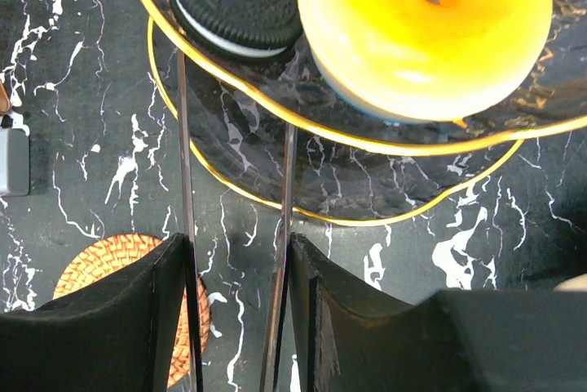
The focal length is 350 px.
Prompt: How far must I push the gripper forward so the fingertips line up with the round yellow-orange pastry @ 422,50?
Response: approx. 0.006 m

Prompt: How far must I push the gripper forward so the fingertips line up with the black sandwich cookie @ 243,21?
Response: approx. 0.025 m

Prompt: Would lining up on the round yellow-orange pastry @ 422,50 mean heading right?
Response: yes

